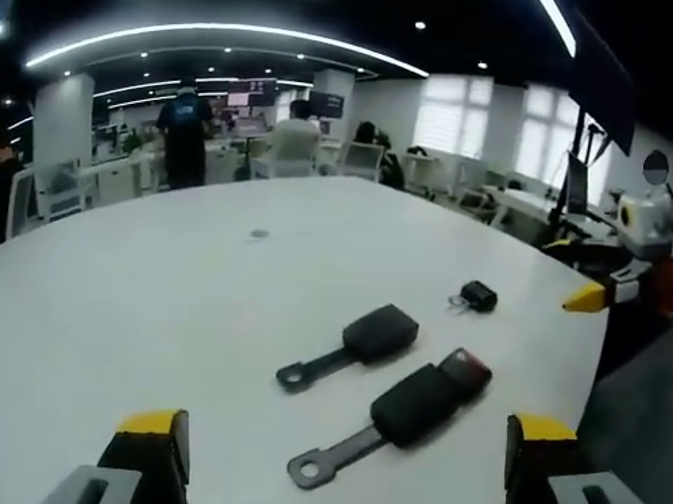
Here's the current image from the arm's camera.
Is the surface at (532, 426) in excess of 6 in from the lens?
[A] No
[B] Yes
A
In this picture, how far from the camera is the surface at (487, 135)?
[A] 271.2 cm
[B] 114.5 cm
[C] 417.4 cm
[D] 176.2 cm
C
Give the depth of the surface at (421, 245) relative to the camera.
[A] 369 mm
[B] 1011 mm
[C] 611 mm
C
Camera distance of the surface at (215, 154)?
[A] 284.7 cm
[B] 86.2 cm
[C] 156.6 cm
A
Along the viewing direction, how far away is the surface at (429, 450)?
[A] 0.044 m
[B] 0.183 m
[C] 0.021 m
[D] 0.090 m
B
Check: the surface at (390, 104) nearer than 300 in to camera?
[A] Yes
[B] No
A
